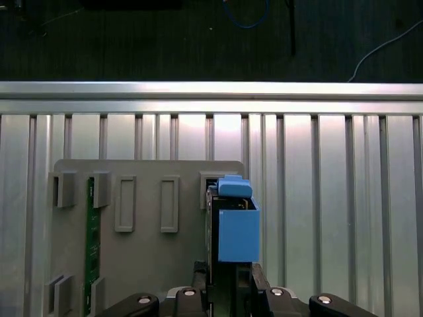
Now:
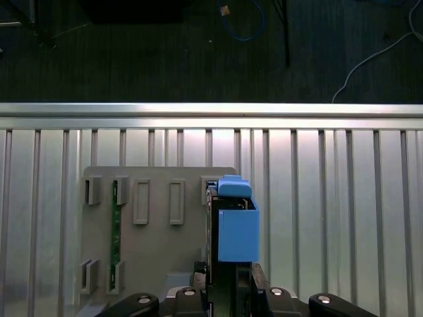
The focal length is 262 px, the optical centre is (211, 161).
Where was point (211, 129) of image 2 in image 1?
[213, 113]
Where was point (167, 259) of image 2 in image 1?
[158, 275]
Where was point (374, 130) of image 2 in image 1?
[413, 115]
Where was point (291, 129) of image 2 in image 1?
[312, 114]
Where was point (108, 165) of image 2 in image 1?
[85, 158]
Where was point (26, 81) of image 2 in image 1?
[14, 71]
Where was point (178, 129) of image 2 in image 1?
[171, 113]
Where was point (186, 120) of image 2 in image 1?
[182, 103]
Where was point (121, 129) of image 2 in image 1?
[102, 113]
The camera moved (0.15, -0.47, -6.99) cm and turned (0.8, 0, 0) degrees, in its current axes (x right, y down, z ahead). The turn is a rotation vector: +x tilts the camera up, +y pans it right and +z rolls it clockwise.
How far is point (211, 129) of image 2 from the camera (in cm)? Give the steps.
Match in image 1: (213, 113)
Lens distortion: small
Corrected for the turn = (213, 113) rotated by (-0.8, 0, 0) degrees = (213, 117)
Disparity in y = 117 - 129 = -12 px
Pixels from centre = 117 - 161 = -44 px
Depth = (focal length × move down - pixels from centre × move ahead) / disparity = (262 × (-0.47) - (-44) × (-6.99)) / (-12) = (-123.14 - 307.56) / (-12) = -430.7 / (-12) = 35.9 cm
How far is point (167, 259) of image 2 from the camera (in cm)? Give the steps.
Match in image 1: (158, 275)
Lens distortion: small
Corrected for the turn = (158, 275) rotated by (-0.8, 0, 0) degrees = (158, 279)
Disparity in y = 279 - 259 = 20 px
Pixels from centre = 279 - 161 = 118 px
Depth = (focal length × move down - pixels from centre × move ahead) / disparity = (262 × (-0.47) - 118 × (-6.99)) / 20 = (-123.14 - (-824.82)) / 20 = 701.68 / 20 = 35.1 cm
